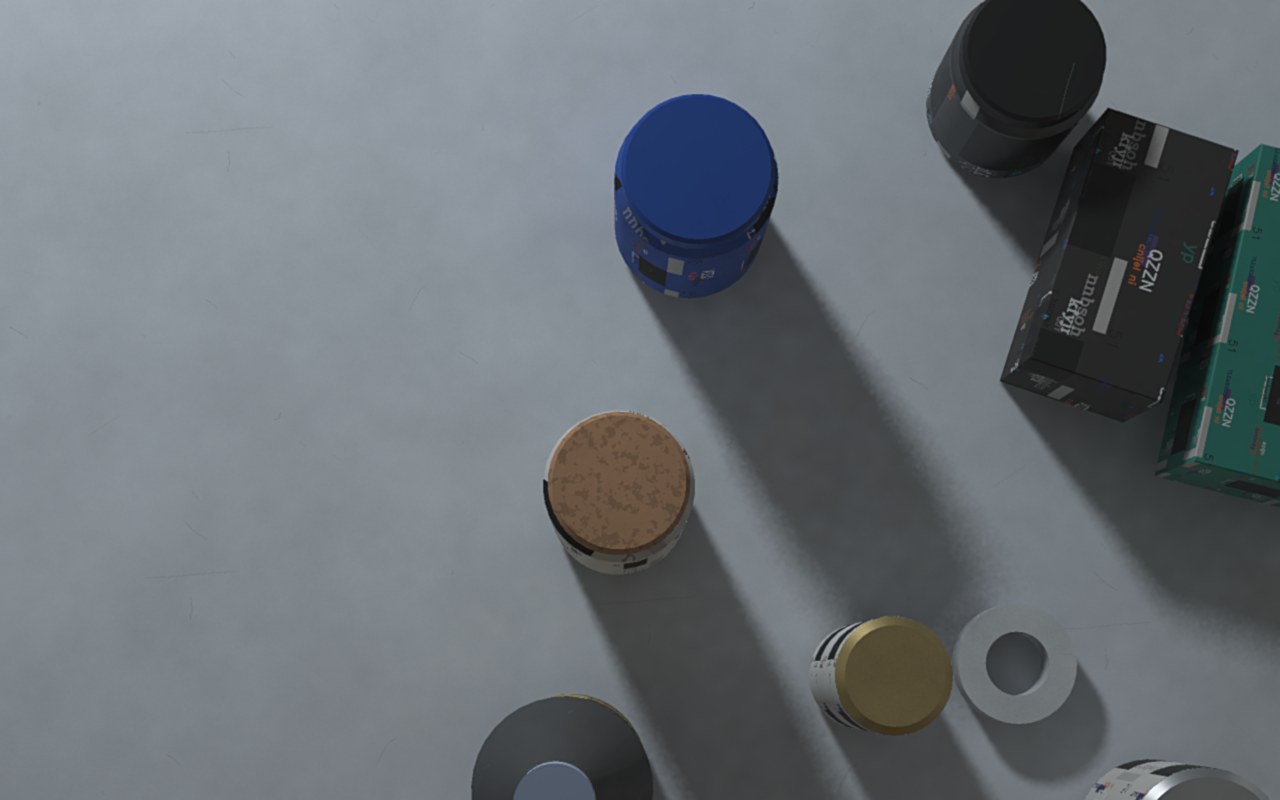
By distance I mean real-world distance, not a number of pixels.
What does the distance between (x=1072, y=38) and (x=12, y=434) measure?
1.865ft

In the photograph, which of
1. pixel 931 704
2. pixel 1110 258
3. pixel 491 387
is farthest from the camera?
pixel 491 387

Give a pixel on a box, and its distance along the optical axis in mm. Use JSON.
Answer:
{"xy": [1119, 266], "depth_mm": 1009}

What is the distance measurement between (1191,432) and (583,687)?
1.077ft

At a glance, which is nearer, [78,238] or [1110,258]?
[1110,258]

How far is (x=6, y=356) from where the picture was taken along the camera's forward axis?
1.076m

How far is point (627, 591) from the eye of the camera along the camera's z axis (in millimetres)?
1064

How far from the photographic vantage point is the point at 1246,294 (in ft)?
3.323

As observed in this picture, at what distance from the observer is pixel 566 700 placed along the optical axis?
2.850ft

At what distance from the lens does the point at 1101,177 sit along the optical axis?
1.015m

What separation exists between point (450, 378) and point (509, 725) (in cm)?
26.4

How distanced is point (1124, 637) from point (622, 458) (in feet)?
0.991

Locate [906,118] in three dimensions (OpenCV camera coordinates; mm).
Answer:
(141, -149, 1099)

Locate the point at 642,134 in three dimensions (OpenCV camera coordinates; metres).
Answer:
(0.001, -0.123, 0.964)

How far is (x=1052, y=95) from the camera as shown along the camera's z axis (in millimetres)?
992

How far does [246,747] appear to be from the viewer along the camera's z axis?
105.1 centimetres

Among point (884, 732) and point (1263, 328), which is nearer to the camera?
point (884, 732)

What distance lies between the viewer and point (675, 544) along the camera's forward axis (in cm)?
106.7
